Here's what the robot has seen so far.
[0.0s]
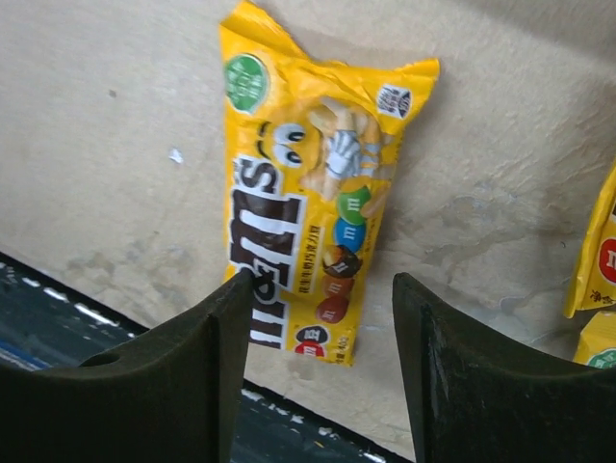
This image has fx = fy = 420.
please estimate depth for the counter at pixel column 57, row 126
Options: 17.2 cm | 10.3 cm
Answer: 17.2 cm
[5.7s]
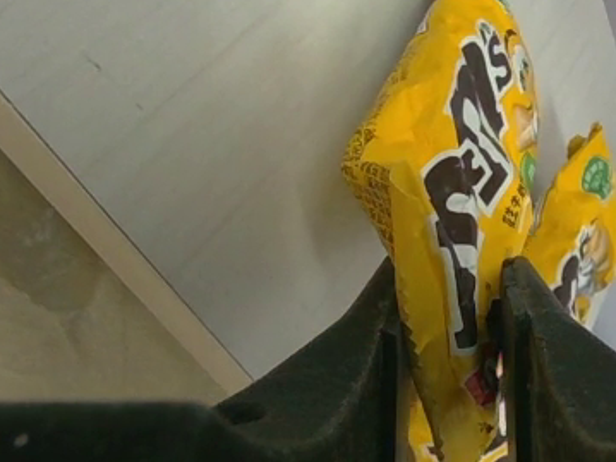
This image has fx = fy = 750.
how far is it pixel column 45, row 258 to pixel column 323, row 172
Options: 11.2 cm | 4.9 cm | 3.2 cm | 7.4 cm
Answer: 7.4 cm
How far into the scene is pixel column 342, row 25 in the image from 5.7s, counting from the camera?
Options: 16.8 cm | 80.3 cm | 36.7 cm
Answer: 16.8 cm
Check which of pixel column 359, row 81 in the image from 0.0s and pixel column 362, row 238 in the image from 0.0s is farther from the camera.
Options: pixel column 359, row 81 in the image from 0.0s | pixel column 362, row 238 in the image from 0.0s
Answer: pixel column 362, row 238 in the image from 0.0s
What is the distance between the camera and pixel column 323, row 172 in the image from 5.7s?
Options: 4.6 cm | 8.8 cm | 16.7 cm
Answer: 16.7 cm
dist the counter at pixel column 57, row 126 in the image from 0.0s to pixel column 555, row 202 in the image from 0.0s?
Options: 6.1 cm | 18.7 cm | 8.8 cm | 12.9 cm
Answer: 18.7 cm
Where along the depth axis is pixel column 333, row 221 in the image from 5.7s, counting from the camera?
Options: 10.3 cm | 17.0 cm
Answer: 17.0 cm
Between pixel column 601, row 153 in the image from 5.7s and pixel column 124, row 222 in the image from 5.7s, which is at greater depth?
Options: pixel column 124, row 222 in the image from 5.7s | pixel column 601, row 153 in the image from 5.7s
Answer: pixel column 601, row 153 in the image from 5.7s
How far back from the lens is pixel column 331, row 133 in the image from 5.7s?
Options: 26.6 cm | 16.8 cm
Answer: 16.8 cm
